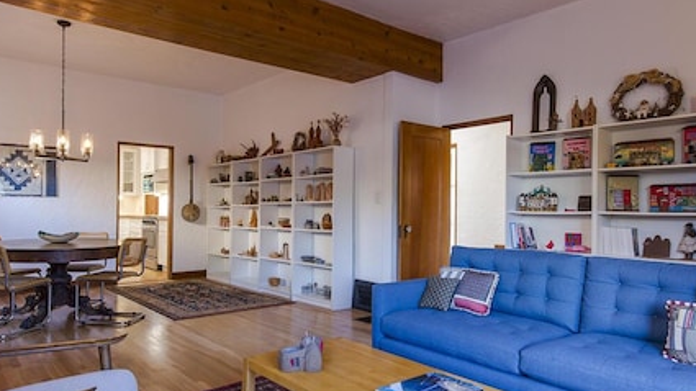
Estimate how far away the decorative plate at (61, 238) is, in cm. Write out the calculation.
Opposite edges: (37, 235), (79, 236)
Real span ≈ 40.1 cm
Apparent span = √((79 − 37)² + (236 − 235)²) = 42 px
Focal length ≈ 490 px
Distance from the camera = focal length × real span ÷ apparent span = 490 × 40.1 ÷ 42 = 467.8 cm
